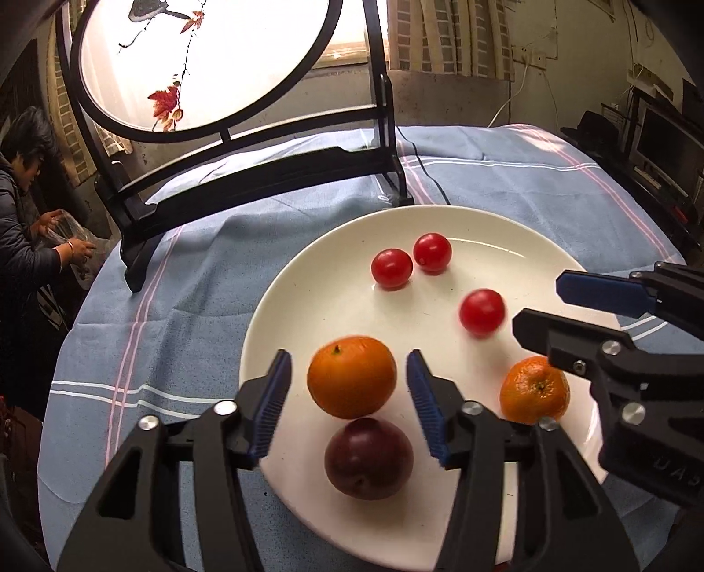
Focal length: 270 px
Query: Camera distance of point x=412, y=149 in centimeters? Tell me briefly.
Result: 37.2cm from the camera.
Query: Going by depth from the camera, is point x=403, y=248 the nearer one relative to point x=295, y=105?
Result: Yep.
Query: Quick sanity check: point x=308, y=398 more than 40cm out from the camera?
Result: Nope.
Query: How much distance separates the camera from point x=157, y=280 in centimeters? Tell me briefly.
Result: 26.0cm, roughly.
Query: Give the 3D distance separating point x=403, y=248 and point x=347, y=384. Give it in centimeters. Tell me briefly.
Result: I'd say 14.2cm.
Query: distance camera point x=347, y=384
Give it in centimeters. Tell me briefly.
Result: Close to 10.9cm.
Query: How far does the camera sit from point x=383, y=130 in centimeters? Tell me briefly.
Result: The depth is 25.4cm.
